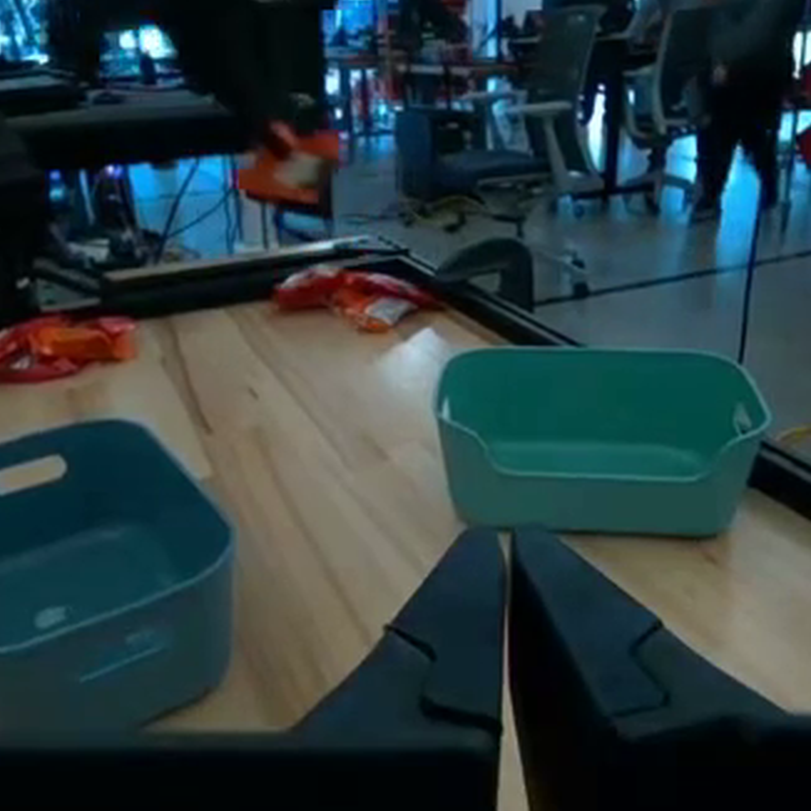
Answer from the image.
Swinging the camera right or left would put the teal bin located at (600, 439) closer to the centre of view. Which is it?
right

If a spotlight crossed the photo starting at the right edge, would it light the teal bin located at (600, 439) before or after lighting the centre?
before

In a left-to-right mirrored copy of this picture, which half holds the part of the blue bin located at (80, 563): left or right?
right

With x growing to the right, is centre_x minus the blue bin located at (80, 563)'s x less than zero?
no

